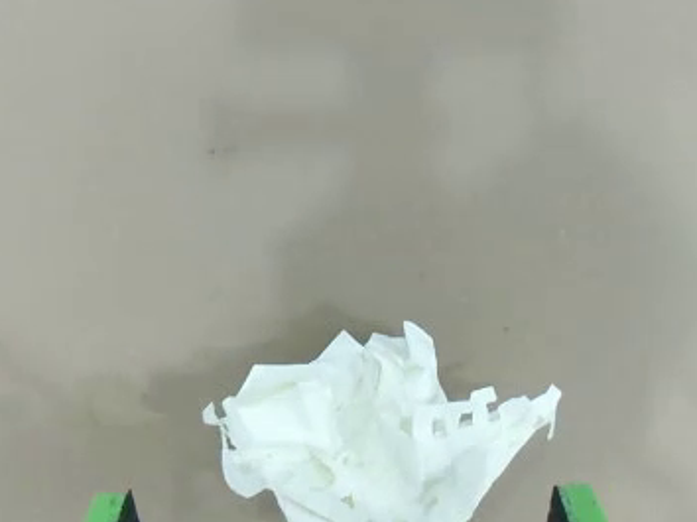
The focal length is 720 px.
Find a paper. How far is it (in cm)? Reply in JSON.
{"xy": [377, 465], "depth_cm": 15.6}
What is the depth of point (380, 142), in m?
0.171
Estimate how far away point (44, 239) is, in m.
0.177
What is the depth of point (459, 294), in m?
0.180
